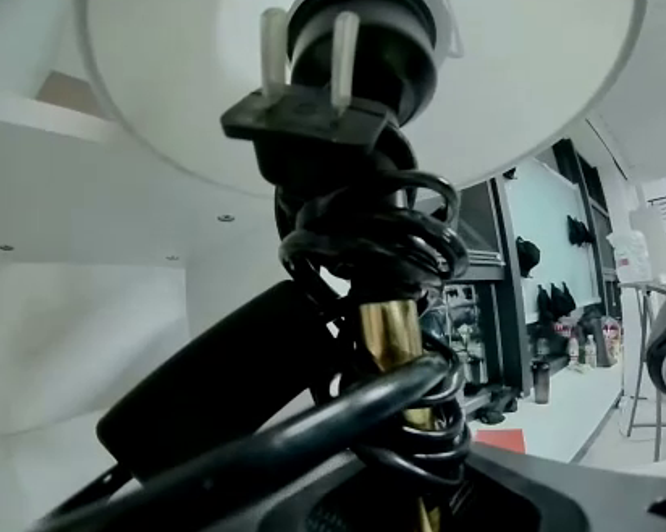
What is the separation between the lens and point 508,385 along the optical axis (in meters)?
0.91

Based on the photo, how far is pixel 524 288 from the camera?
1102 mm

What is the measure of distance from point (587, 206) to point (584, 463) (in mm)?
2348

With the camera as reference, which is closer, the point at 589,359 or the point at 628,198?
the point at 589,359

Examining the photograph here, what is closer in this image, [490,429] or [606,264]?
[490,429]

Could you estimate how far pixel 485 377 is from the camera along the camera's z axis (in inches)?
41.22

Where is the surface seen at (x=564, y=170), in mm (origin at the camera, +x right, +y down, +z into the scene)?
(2259, -1152, 1779)

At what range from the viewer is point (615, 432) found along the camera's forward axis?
56.2 centimetres

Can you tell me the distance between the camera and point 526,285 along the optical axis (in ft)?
3.65

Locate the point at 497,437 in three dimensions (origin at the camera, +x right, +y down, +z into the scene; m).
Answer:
(0.527, 0.579, 0.564)

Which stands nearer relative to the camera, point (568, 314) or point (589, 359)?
point (589, 359)

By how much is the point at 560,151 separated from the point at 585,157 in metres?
0.71

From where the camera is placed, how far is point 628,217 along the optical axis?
1640mm

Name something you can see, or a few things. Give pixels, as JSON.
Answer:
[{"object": "brass stem", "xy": [382, 333]}]

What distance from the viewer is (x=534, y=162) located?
1.47m

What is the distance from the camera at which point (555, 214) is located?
1424 millimetres

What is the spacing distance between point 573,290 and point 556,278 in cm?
31.9

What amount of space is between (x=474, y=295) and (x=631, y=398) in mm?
1599
